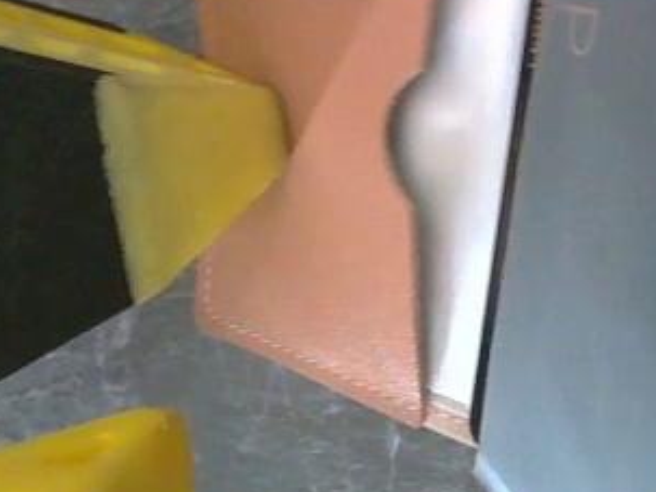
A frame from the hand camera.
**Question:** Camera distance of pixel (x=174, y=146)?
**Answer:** 0.133 metres

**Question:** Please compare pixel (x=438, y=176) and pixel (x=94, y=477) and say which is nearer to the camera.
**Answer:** Pixel (x=94, y=477)

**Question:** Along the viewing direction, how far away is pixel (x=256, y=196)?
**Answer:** 0.151 metres

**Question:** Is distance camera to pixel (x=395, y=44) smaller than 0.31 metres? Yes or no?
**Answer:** Yes

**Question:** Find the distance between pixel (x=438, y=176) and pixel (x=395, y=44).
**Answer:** 0.023 metres

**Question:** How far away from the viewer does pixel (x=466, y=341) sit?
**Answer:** 0.144 metres

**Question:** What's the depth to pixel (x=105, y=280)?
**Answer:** 0.133 metres

